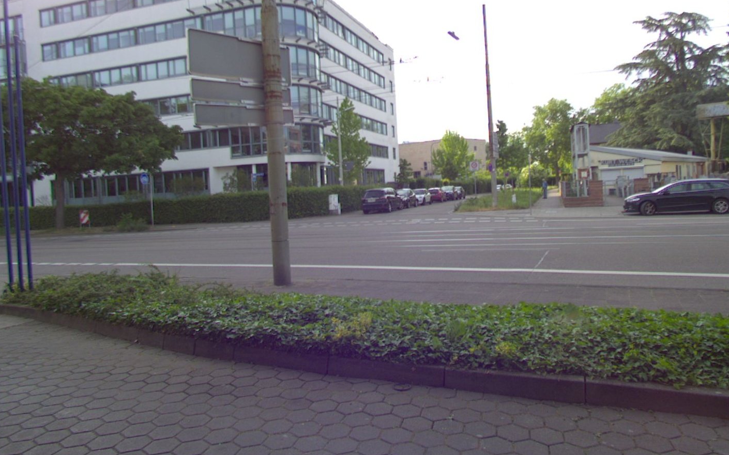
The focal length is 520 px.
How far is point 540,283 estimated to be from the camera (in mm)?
9077

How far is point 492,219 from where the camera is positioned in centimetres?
2484

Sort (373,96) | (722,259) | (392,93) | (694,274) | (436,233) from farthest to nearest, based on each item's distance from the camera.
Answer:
(392,93), (373,96), (436,233), (722,259), (694,274)

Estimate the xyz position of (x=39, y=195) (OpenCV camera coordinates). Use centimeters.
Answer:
(-3059, -298, 4981)

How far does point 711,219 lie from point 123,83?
147 feet

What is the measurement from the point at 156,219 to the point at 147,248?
16.0 metres

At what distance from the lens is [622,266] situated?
32.8 feet

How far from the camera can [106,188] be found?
47203 mm

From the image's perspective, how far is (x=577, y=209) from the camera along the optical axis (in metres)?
27.4

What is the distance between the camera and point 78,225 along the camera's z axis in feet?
124

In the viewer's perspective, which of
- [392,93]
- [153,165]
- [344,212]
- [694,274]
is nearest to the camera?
[694,274]

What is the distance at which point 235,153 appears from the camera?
45279mm

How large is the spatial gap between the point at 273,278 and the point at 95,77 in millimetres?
44485

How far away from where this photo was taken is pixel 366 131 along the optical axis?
6255cm

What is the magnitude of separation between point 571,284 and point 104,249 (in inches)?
731

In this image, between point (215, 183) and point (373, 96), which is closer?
point (215, 183)

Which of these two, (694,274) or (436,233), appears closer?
(694,274)

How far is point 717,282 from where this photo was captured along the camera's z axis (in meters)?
8.11

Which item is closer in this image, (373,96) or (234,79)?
(234,79)

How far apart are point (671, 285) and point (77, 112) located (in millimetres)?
31930

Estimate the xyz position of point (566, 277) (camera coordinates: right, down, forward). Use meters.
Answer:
(3.69, 0.88, 9.36)

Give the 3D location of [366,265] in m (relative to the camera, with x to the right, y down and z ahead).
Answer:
(0.05, 0.86, 12.14)

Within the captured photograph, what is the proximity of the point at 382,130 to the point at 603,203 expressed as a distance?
143 feet
